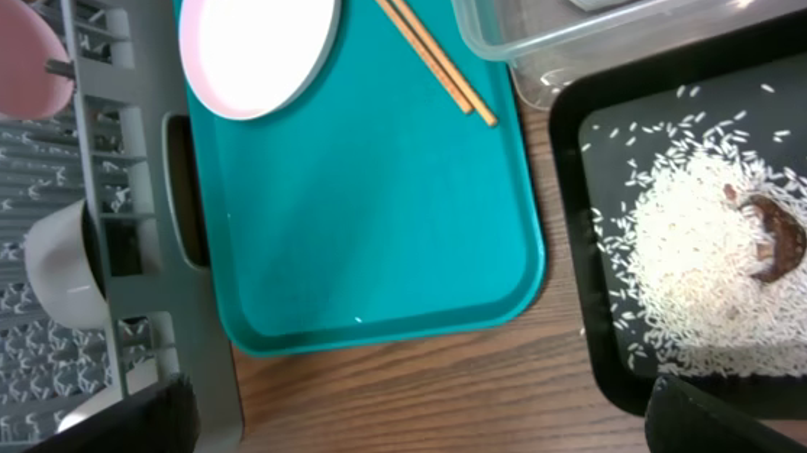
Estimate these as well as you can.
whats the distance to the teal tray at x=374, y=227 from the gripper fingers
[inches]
About 11.0 in.
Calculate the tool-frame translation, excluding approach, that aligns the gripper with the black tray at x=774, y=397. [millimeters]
Right 185 mm and down 111 mm.
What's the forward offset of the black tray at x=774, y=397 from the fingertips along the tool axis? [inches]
About 4.5 in.
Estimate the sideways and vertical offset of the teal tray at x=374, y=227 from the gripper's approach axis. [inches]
Left 1.5 in and down 3.2 in.
